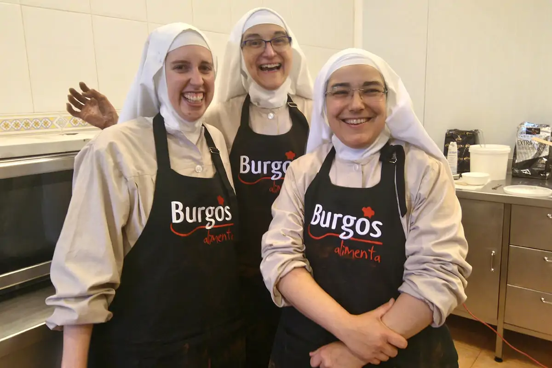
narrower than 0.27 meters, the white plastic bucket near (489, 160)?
yes

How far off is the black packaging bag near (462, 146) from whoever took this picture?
2.96 meters

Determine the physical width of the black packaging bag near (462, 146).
0.16 meters

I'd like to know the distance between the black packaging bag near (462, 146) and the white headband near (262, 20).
1.45 meters

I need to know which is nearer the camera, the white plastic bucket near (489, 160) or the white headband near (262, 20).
the white headband

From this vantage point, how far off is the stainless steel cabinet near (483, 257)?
2.58 meters

